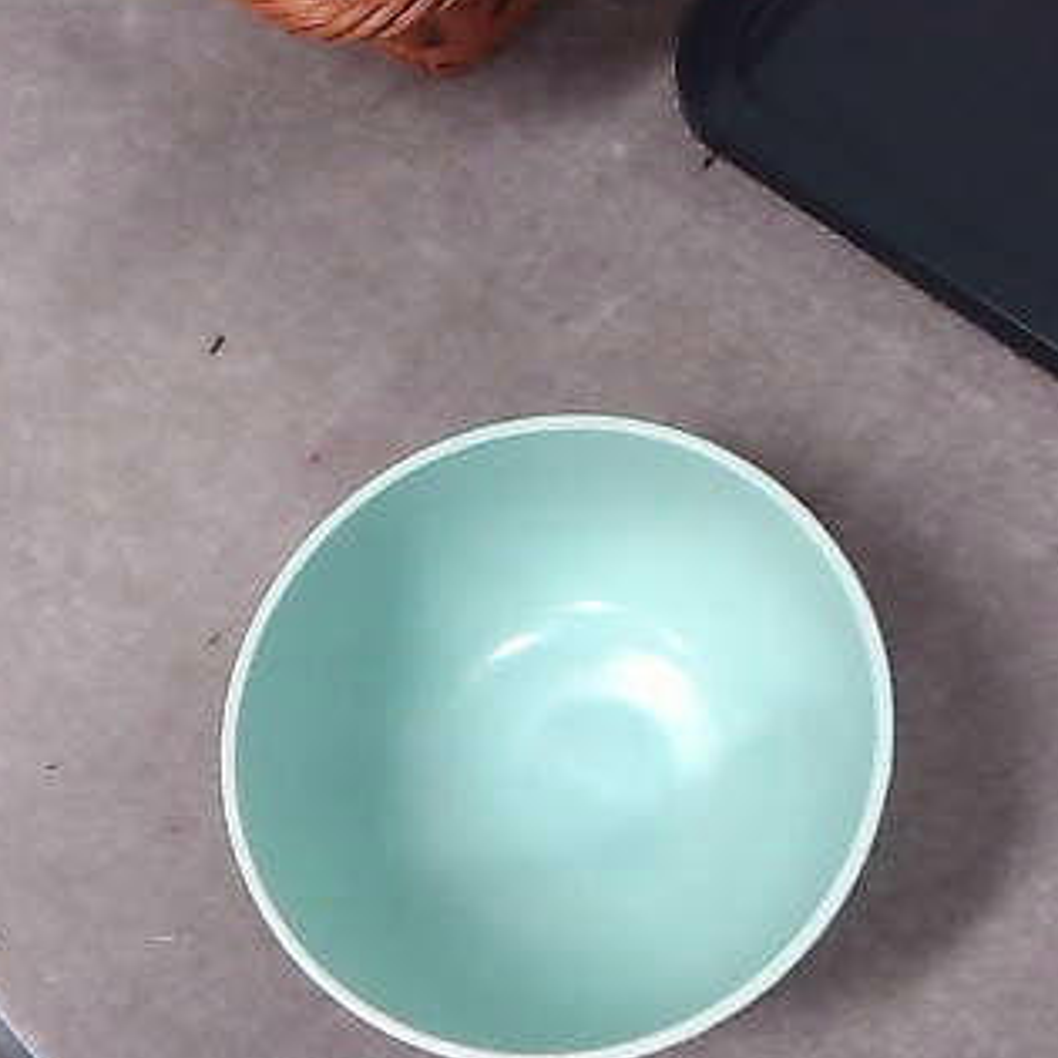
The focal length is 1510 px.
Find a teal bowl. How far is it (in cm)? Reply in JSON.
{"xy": [559, 740], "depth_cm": 32.1}
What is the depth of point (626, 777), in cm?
31.5
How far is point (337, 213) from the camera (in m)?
0.376
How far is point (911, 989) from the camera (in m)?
0.291
